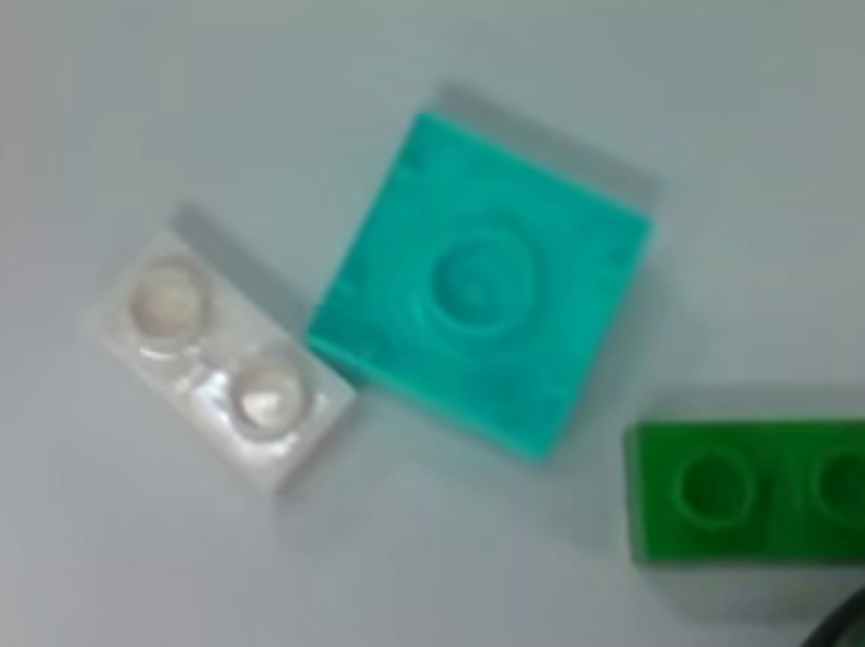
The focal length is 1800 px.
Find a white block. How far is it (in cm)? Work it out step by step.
Position in the image: (177, 320)
Edges: (123, 279), (315, 445)
Apparent size = √((315 - 123)² + (445 - 279)²) = 254 px
Physical size ≈ 3.2 cm
Distance = focal length × physical size / apparent size = 1800 × 3.2 / 254 = 22.7 cm
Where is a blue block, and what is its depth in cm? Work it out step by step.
Position in the image: (487, 272)
Edges: (362, 227), (600, 344)
Apparent size = √((600 - 362)² + (344 - 227)²) = 265 px
Physical size ≈ 3.3 cm
Distance = focal length × physical size / apparent size = 1800 × 3.3 / 265 = 22.4 cm
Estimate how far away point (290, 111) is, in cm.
23.9
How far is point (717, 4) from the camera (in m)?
0.245
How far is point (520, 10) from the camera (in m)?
0.244
